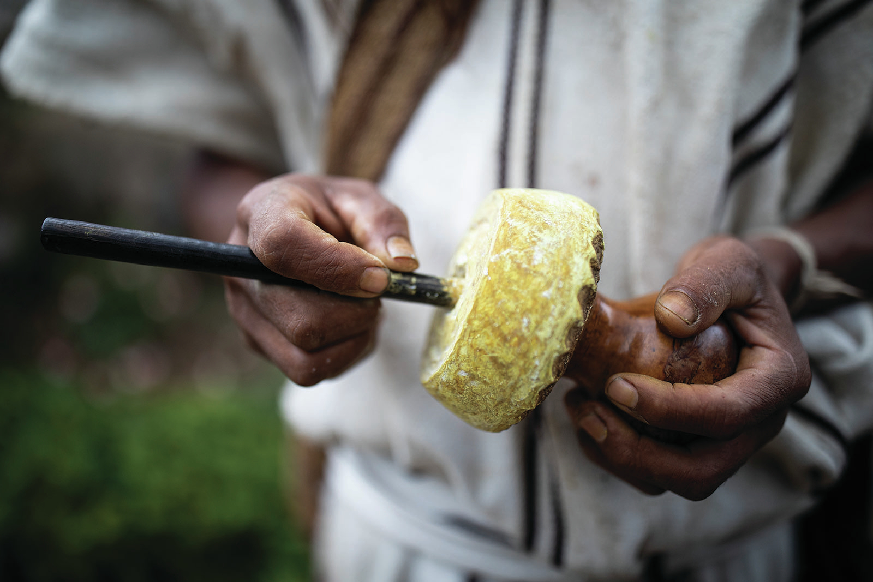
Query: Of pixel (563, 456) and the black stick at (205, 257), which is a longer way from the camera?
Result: pixel (563, 456)
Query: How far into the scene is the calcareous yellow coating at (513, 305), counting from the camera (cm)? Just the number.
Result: 24.3
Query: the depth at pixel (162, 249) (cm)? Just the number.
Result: 24.2
